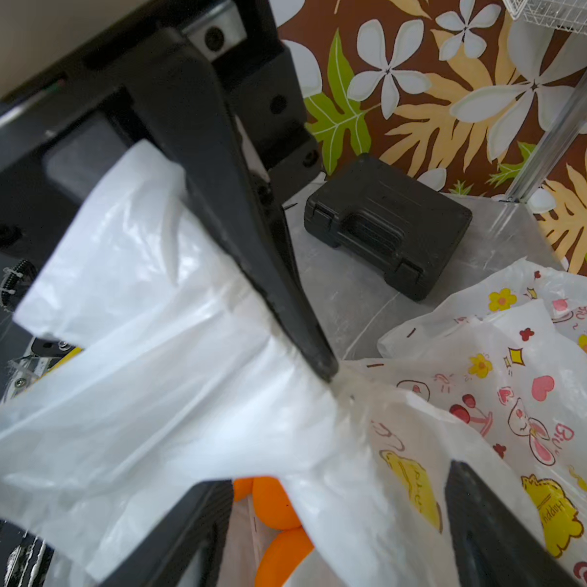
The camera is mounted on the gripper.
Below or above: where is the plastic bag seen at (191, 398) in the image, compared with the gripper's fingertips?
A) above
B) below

A

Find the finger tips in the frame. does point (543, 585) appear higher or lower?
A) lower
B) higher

A

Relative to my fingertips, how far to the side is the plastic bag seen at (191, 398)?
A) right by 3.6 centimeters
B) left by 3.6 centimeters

B

